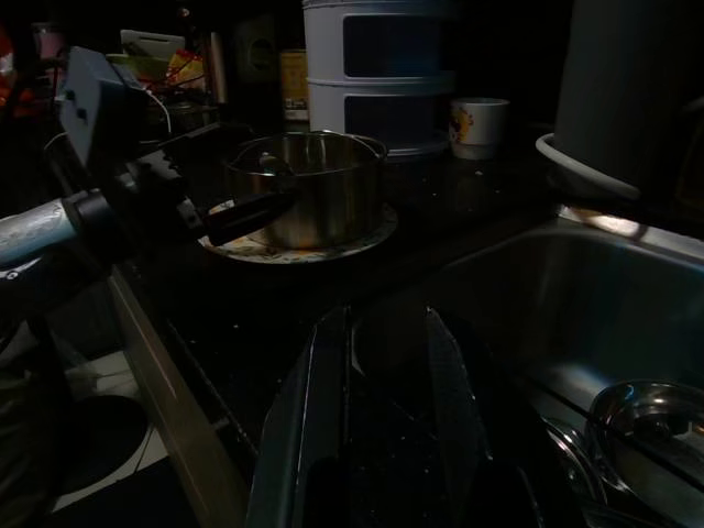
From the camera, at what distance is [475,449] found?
0.069 m

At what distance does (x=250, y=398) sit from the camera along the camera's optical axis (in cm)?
24.1

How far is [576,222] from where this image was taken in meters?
0.527

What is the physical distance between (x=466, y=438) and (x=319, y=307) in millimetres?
284

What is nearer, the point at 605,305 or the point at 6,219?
the point at 6,219

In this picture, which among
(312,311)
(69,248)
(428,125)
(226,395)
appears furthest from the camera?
(428,125)

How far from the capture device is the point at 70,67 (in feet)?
0.904

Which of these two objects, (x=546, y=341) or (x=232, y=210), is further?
(x=546, y=341)

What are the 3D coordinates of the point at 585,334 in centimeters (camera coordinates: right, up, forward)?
(27.5, -9.2, 51.1)

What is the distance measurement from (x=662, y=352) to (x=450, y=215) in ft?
0.889

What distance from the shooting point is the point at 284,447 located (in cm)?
6.8

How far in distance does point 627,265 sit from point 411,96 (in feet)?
1.165

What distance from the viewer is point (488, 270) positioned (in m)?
0.476

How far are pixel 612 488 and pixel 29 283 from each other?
1.612 ft

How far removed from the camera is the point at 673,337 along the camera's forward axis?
45.7 centimetres

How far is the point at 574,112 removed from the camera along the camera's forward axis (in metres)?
0.495

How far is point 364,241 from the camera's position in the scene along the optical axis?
15.40 inches

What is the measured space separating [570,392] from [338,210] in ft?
1.175

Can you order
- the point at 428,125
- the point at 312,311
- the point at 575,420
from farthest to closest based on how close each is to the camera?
1. the point at 428,125
2. the point at 575,420
3. the point at 312,311

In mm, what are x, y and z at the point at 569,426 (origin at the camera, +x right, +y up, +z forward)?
(224, -174, 446)

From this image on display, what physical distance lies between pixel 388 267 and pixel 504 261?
0.520 feet

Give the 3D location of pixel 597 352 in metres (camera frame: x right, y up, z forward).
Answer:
(0.289, -0.112, 0.510)

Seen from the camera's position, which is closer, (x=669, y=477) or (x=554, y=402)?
(x=669, y=477)
